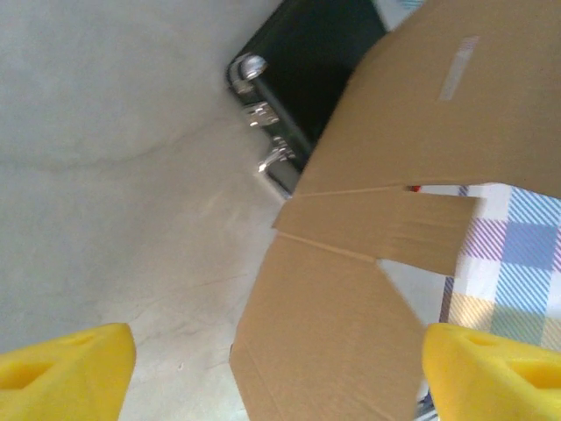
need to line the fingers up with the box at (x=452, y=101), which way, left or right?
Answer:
right
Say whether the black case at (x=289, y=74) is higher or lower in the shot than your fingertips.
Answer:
higher
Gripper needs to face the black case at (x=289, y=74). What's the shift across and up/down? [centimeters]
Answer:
right by 1.4 / up by 4.5
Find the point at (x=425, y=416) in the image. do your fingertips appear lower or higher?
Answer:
higher
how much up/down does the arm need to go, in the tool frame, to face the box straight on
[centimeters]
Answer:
up by 4.7
